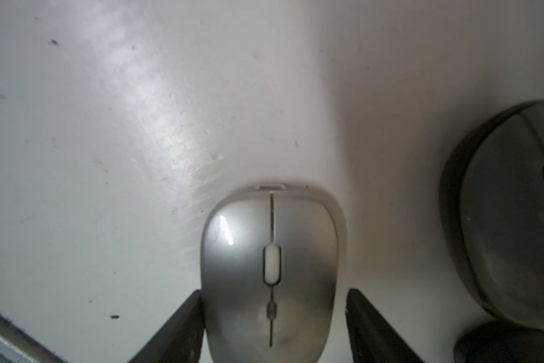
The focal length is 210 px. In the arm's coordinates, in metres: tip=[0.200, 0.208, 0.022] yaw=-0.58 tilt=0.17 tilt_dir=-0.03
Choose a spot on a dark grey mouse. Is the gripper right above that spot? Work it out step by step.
Dark grey mouse: at (514, 211)
Where the gripper would land: (272, 304)
Gap right in the picture ~ 0.094 m
Gap up in the picture ~ 0.043 m
Picture right, in the arm's axes = (cos(yaw), sin(yaw)) = (cos(-0.58), sin(-0.58)) = (0.836, -0.548)
Picture up, in the arm's axes = (-sin(yaw), cos(yaw)) = (0.548, 0.836)
Move = gap right * picture right + gap up * picture up = 0.094 * (0.836, -0.548) + 0.043 * (0.548, 0.836) = (0.102, -0.016) m
Target = tip + move = (0.200, 0.208) + (0.102, -0.016) = (0.302, 0.192) m
Length of the move = sqrt(0.102**2 + (-0.016)**2) = 0.103 m
Lined up (within 0.02 m)? 0.103 >= 0.02, so no
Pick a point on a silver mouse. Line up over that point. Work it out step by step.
Silver mouse: at (269, 260)
Where the gripper would land: (272, 304)
Gap right in the picture ~ -0.003 m
Gap up in the picture ~ 0.028 m
Picture right, in the arm's axes = (cos(yaw), sin(yaw)) = (cos(-0.58), sin(-0.58)) = (0.836, -0.548)
Picture up, in the arm's axes = (-sin(yaw), cos(yaw)) = (0.548, 0.836)
Move = gap right * picture right + gap up * picture up = -0.003 * (0.836, -0.548) + 0.028 * (0.548, 0.836) = (0.013, 0.025) m
Target = tip + move = (0.200, 0.208) + (0.013, 0.025) = (0.213, 0.233) m
Length of the move = sqrt(0.013**2 + 0.025**2) = 0.028 m
Already lined up (within 0.02 m)? 0.028 >= 0.02, so no
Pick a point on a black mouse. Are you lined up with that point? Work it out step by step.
Black mouse: at (505, 351)
Where the gripper would land: (272, 304)
Gap right in the picture ~ 0.145 m
Gap up in the picture ~ -0.054 m
Picture right, in the arm's axes = (cos(yaw), sin(yaw)) = (cos(-0.58), sin(-0.58)) = (0.836, -0.548)
Picture up, in the arm's axes = (-sin(yaw), cos(yaw)) = (0.548, 0.836)
Move = gap right * picture right + gap up * picture up = 0.145 * (0.836, -0.548) + (-0.054) * (0.548, 0.836) = (0.092, -0.125) m
Target = tip + move = (0.200, 0.208) + (0.092, -0.125) = (0.292, 0.083) m
Length of the move = sqrt(0.092**2 + (-0.125)**2) = 0.155 m
Lined up (within 0.02 m)? 0.155 >= 0.02, so no
